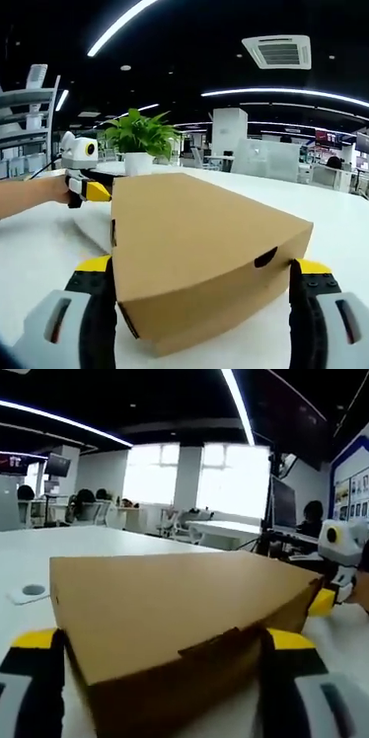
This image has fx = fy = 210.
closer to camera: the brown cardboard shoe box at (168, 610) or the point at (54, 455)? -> The brown cardboard shoe box at (168, 610)
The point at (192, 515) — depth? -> About 4.21 m
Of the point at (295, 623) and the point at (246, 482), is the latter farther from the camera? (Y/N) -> Y
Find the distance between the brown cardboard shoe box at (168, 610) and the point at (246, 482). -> About 4.77 m
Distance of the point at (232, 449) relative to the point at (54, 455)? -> About 3.79 m
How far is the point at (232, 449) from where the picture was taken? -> About 4.38 m
